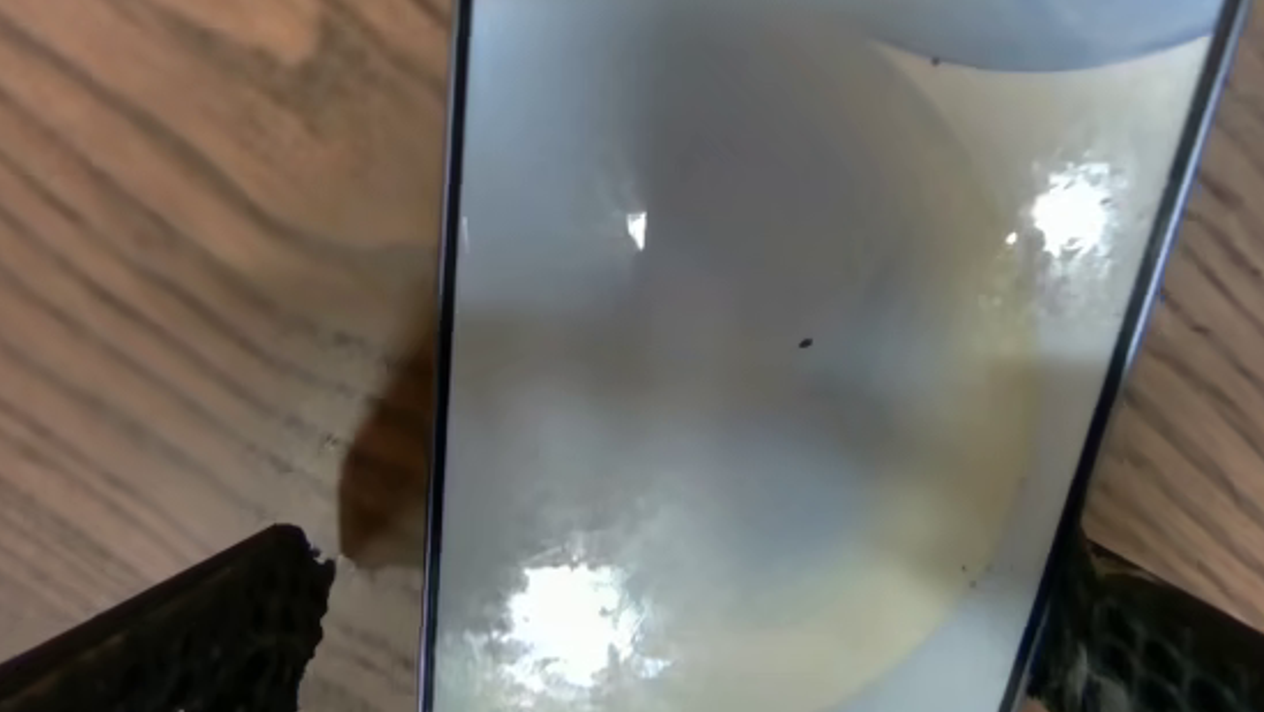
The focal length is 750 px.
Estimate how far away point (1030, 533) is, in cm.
9.0
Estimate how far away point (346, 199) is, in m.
0.091
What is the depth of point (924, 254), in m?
0.081
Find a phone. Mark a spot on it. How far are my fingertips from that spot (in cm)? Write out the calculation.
Where the fingertips would meet: at (676, 570), depth ≈ 9.5 cm
Phone: at (832, 107), depth ≈ 7.8 cm
Forward = object depth − fingertip depth = 7.8 − 9.5 = -1.7 cm
Right of the fingertips ≈ 1.6 cm
Down from the fingertips ≈ -5.4 cm
Straight-line distance = √(forward² + right² + down²) = √((-1.7)² + 1.6² + (-5.4)²) = 5.9 cm
